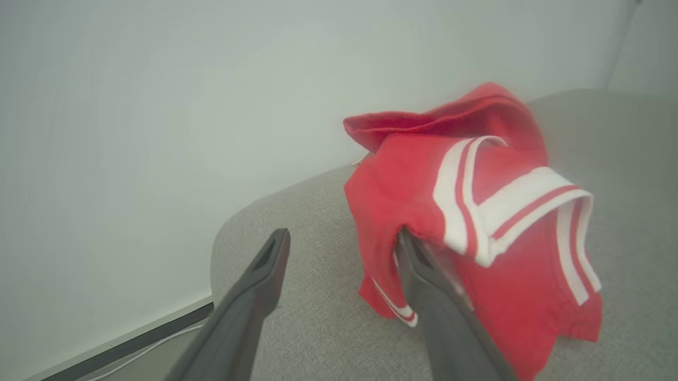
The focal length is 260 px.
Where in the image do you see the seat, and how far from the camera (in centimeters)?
[318,317], 21.7 centimeters

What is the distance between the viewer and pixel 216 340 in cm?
6.3

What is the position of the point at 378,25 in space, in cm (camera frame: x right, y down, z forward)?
(8.7, -37.5, 52.3)

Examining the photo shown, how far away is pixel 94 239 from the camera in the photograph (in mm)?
499

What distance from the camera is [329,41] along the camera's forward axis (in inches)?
19.70

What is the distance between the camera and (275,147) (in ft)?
1.86

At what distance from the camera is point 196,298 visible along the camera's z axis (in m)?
0.68

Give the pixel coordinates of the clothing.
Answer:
(476, 211)

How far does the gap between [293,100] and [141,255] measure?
0.46 metres

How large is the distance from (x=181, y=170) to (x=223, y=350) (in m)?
0.54

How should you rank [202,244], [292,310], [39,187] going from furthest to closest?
[202,244]
[39,187]
[292,310]

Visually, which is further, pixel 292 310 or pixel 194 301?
pixel 194 301

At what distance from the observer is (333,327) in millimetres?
207

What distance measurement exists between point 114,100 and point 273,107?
0.26 meters

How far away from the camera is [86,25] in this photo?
13.57 inches

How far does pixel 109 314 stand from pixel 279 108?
0.61 metres

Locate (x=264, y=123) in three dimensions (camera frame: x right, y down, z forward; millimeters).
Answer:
(-146, -177, 531)

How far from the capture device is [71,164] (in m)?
0.42

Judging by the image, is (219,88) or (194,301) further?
(194,301)
